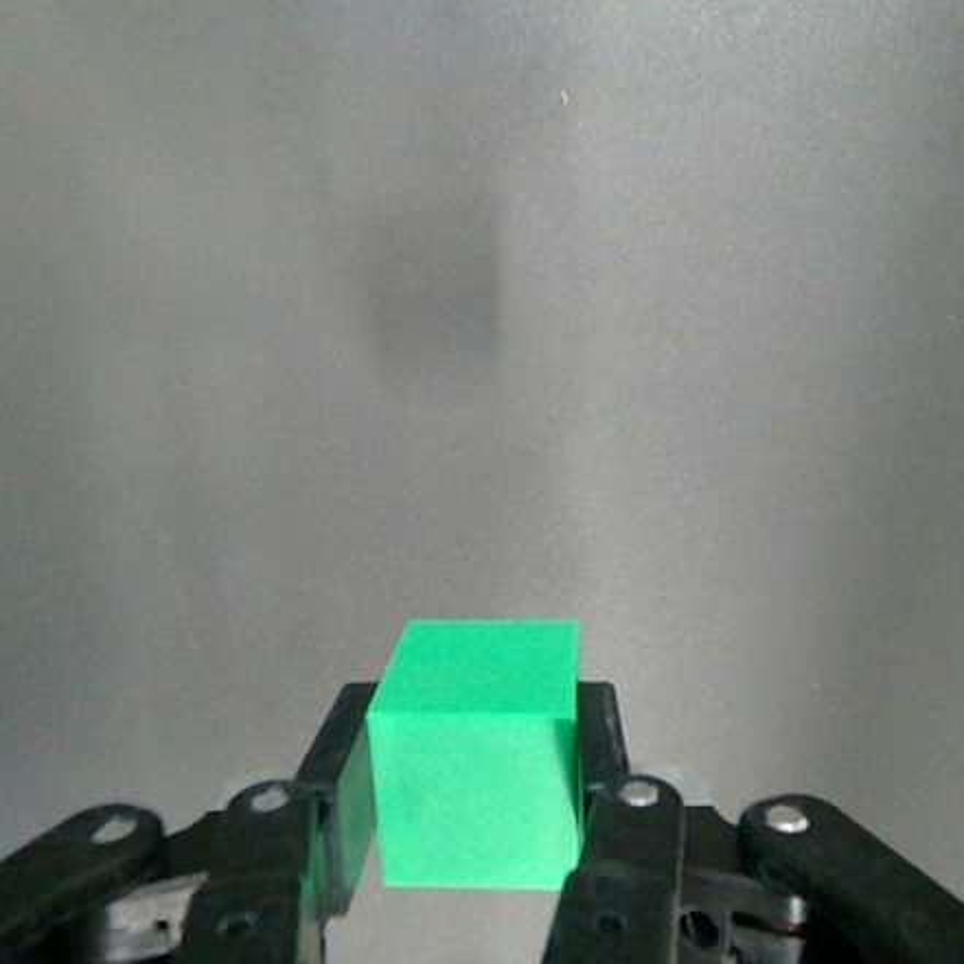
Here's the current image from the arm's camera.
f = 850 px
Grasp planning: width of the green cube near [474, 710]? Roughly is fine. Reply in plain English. The estimated width of the green cube near [474, 710] is 34 mm.
